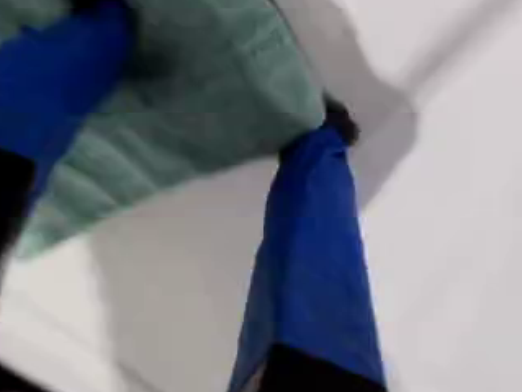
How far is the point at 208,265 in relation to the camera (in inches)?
8.43

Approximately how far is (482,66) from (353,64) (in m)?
0.026

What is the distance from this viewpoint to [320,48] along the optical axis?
169 millimetres

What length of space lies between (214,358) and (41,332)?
5.6 centimetres

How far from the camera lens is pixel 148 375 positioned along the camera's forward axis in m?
0.247

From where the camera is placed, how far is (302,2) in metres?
0.162

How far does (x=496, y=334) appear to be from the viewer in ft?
0.664

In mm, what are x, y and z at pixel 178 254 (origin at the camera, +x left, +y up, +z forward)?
(22, -15, 215)

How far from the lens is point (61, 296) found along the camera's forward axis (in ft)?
0.778

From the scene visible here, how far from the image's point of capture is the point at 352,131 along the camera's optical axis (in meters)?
0.179

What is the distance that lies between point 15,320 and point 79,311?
0.024 meters

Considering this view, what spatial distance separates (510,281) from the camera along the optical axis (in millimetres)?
192

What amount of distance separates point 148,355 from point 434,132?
115 mm

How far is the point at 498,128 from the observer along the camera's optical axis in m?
0.171

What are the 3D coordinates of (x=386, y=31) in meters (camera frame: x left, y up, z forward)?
(-0.026, 0.034, 0.164)

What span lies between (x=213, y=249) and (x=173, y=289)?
0.81 inches

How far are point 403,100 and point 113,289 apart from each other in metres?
0.103

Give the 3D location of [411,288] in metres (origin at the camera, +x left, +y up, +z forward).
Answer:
(-0.038, -0.023, 0.201)
